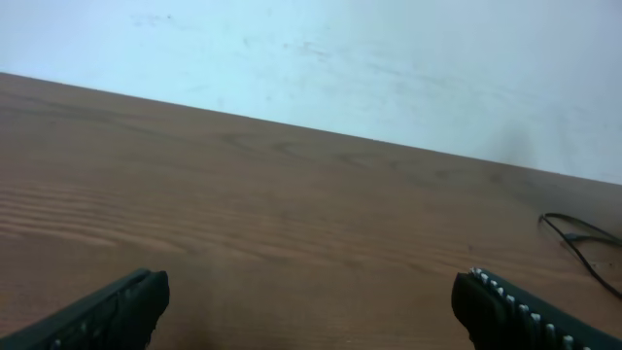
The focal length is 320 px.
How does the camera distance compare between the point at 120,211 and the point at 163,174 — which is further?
the point at 163,174

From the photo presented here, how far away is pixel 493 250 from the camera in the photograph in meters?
0.427

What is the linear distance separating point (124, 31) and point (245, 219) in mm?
380

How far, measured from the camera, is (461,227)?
45.7 cm

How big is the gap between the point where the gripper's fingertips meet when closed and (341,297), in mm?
224

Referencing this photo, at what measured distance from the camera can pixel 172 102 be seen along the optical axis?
56.3cm

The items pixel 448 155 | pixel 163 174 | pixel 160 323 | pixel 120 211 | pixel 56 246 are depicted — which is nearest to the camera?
pixel 160 323

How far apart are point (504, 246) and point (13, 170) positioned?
0.610 metres

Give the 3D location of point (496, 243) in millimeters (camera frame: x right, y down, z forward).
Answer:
(258, 96, 443)

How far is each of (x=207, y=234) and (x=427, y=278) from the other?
0.800ft

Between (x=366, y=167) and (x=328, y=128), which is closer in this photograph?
(x=366, y=167)

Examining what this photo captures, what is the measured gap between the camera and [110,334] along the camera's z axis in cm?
7.4

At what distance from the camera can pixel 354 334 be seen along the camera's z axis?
27.2 centimetres

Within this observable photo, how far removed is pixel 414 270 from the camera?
356mm

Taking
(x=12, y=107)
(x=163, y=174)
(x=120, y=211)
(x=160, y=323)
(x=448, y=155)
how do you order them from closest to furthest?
(x=160, y=323)
(x=120, y=211)
(x=163, y=174)
(x=12, y=107)
(x=448, y=155)

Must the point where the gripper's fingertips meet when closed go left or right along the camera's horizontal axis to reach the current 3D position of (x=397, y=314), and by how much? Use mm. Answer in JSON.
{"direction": "right", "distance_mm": 82}

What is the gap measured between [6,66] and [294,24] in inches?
18.49

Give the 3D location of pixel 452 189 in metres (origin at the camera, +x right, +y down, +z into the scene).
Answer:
(0.244, 0.023, 0.554)

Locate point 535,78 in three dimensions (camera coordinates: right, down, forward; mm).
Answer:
(443, -194, 623)

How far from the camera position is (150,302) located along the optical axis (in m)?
0.091

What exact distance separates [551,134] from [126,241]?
832mm

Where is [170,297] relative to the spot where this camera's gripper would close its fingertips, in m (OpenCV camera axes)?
(-0.117, 0.067, 0.163)

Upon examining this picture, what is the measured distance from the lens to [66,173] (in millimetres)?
352

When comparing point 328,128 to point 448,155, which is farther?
point 448,155

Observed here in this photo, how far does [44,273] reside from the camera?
0.250 metres

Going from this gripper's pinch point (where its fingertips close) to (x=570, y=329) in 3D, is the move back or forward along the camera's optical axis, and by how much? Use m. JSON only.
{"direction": "back", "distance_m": 0.034}

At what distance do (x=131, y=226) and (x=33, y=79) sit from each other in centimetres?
40.5
